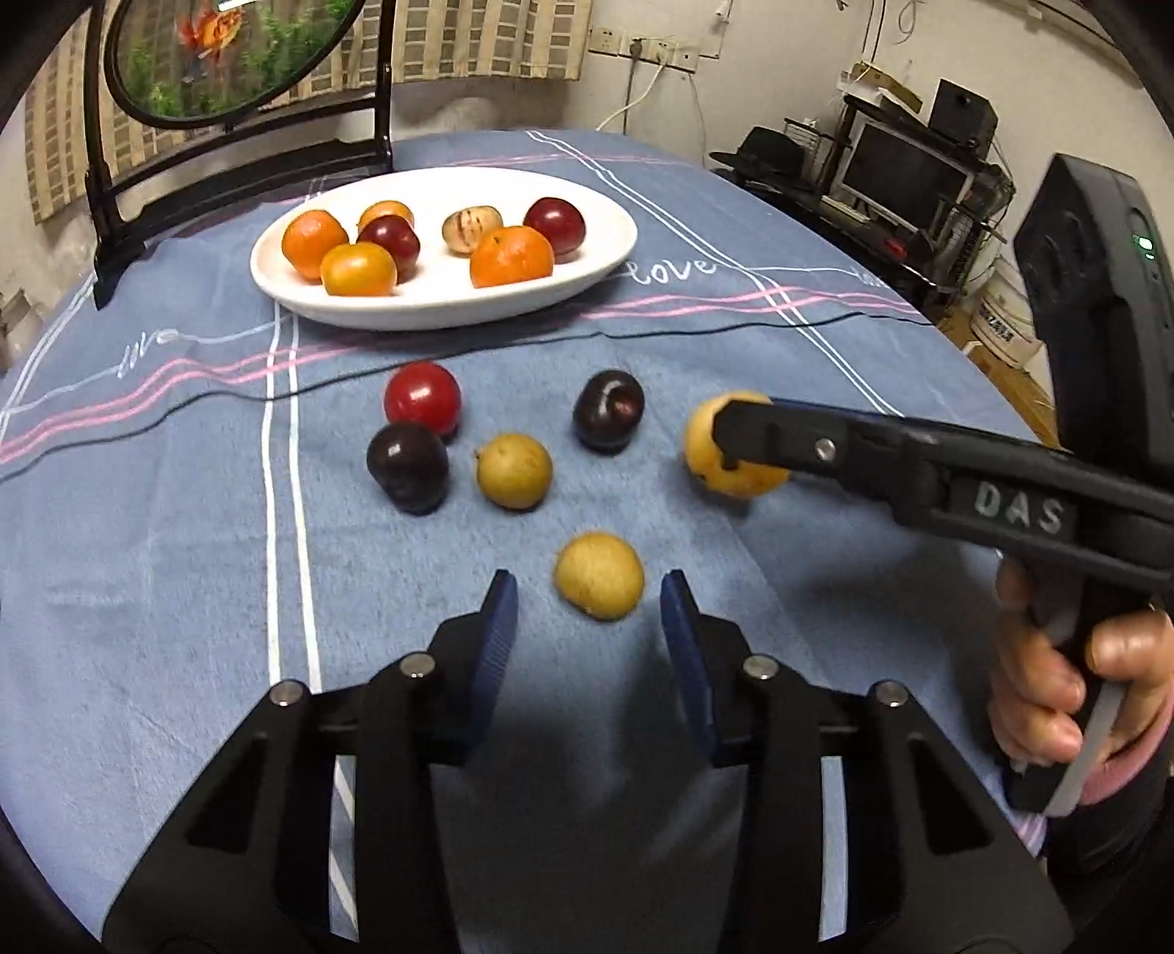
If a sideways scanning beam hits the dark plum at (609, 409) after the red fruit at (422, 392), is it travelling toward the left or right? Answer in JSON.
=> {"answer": "right"}
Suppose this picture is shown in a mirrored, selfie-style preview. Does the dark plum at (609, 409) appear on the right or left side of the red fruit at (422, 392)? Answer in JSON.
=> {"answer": "left"}
